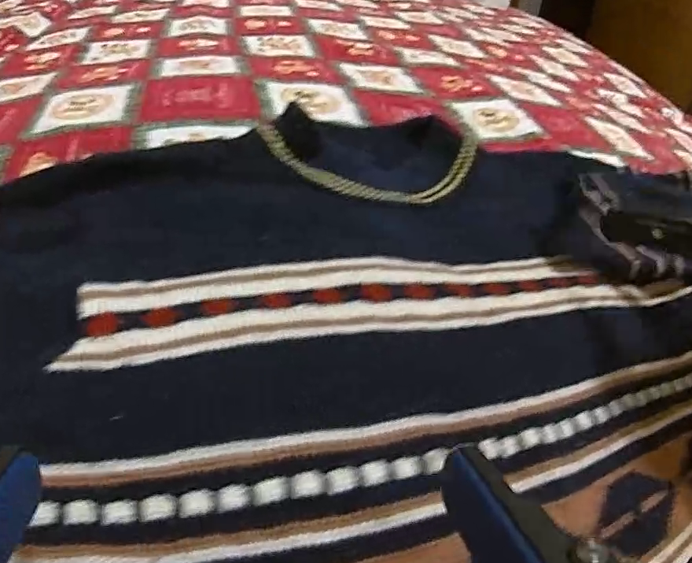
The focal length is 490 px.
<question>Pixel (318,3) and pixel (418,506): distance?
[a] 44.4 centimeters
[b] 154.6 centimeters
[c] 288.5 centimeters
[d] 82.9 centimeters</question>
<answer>d</answer>
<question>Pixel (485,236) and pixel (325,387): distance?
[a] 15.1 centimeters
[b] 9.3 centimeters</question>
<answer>a</answer>
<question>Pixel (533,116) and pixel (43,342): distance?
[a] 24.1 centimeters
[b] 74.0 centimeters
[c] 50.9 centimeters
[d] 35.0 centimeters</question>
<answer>c</answer>
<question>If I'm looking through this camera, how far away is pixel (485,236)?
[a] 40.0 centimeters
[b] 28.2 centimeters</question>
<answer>b</answer>
